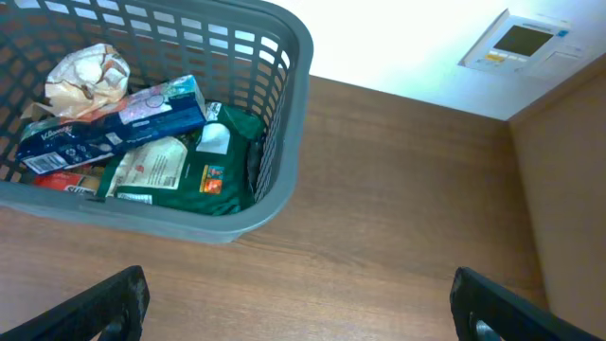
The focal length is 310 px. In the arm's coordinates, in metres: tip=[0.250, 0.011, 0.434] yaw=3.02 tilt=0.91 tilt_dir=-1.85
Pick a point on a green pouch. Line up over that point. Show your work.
Green pouch: at (182, 173)
Where the gripper would land: (247, 314)
Gap right in the picture ~ -0.111 m
Gap up in the picture ~ 0.179 m
Picture right, in the arm's axes = (cos(yaw), sin(yaw)) = (cos(3.02), sin(3.02)) = (-0.993, 0.121)
Picture up, in the arm's axes = (-sin(yaw), cos(yaw)) = (-0.121, -0.993)
Move = gap right * picture right + gap up * picture up = -0.111 * (-0.993, 0.121) + 0.179 * (-0.121, -0.993) = (0.089, -0.191) m
New position = tip + move = (0.250, 0.011) + (0.089, -0.191) = (0.339, -0.180) m
Length of the move = sqrt(0.089**2 + (-0.191)**2) = 0.211 m
Lined up already (within 0.02 m)? 0.211 >= 0.02, so no
